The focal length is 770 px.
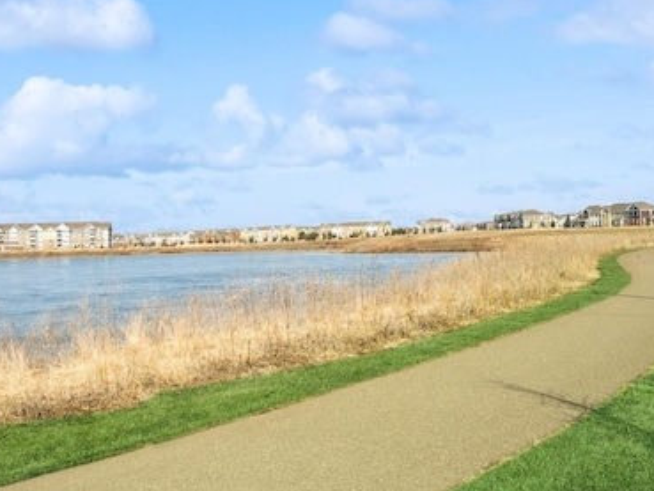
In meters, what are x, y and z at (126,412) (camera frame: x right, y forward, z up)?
(-2.49, 9.55, -2.07)

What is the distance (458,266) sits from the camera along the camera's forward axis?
24.7 metres

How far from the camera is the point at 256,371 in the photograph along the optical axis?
41.2ft

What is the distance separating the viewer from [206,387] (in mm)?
11139

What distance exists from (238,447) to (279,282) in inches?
441

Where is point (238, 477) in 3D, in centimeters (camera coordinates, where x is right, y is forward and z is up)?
(-77, 673, -201)

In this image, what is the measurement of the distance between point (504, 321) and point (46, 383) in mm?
10120

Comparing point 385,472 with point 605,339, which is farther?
point 605,339

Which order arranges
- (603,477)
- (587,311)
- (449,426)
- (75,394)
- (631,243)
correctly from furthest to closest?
(631,243) > (587,311) > (75,394) > (449,426) > (603,477)

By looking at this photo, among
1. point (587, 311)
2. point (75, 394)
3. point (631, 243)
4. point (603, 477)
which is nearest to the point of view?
point (603, 477)

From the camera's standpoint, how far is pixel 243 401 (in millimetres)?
9831

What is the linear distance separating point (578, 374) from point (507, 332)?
4734 mm

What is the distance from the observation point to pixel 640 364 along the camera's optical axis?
1141cm

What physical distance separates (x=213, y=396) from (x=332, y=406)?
70.6 inches

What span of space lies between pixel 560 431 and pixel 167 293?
26580 millimetres

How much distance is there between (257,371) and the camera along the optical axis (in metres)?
12.5

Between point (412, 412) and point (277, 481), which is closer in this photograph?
point (277, 481)

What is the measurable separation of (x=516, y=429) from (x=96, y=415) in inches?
195

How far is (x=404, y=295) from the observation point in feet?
64.2

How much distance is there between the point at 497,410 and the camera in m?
8.90

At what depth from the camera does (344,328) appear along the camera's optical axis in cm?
1561

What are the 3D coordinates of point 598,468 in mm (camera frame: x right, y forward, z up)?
(2235, 6567, -1845)

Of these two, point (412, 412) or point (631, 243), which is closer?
point (412, 412)
